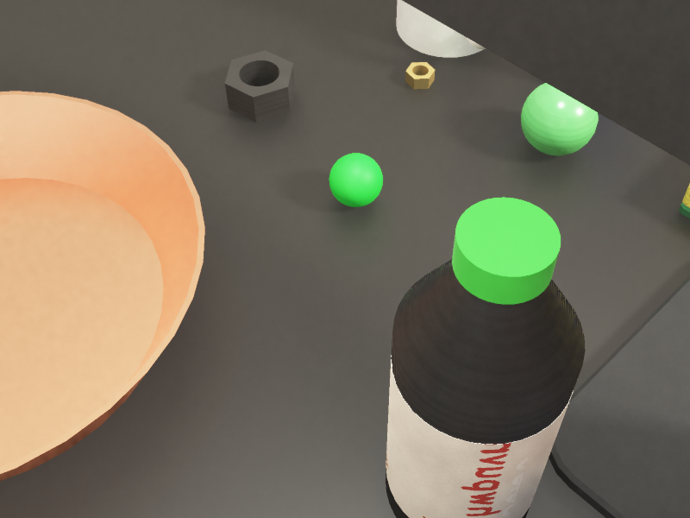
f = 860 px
For the nut at pixel (419,75) versus pixel (511,498), the deeper object is the nut at pixel (419,75).
The distance of the bottle at pixel (481,369) from the ball at pixel (355,180) is about 214 mm.
Seen from the camera, the bottle at pixel (481,369) lies at a depth of 262 mm.
